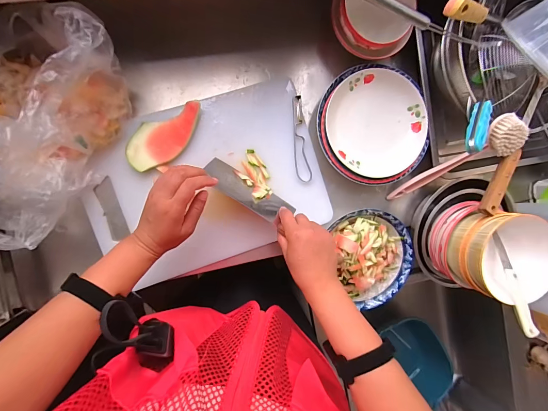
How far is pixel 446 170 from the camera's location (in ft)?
1.775

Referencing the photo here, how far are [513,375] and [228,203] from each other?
79.8 centimetres

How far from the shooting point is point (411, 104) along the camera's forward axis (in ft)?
1.818

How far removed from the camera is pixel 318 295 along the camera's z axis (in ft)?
1.366

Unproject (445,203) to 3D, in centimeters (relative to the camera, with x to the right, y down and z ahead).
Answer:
(33.3, -0.4, 56.5)

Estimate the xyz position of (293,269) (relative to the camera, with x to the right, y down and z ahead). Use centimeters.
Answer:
(3.0, 9.6, 43.6)

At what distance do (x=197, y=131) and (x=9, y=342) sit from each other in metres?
0.383

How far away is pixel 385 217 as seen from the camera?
1.808 ft

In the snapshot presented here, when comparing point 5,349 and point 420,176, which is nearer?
point 5,349

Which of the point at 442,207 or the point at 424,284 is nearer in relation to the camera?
the point at 442,207

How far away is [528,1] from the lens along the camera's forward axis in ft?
1.678

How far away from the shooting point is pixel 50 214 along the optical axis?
0.461m

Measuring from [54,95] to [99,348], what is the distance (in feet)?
1.183

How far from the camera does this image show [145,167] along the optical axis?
1.662ft

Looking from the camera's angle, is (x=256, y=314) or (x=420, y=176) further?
(x=420, y=176)

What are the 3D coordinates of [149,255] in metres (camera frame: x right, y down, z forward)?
(-0.174, 0.071, 0.407)

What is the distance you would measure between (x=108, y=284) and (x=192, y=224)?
0.126 metres

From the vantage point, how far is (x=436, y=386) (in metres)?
0.816

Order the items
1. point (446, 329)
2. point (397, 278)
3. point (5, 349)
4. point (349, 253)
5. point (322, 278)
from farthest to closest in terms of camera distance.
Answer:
point (446, 329) → point (397, 278) → point (349, 253) → point (322, 278) → point (5, 349)

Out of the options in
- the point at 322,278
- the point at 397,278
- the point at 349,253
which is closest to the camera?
the point at 322,278

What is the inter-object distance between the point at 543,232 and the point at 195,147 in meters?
0.611

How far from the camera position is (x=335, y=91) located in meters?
0.526

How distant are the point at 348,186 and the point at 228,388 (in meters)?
0.426
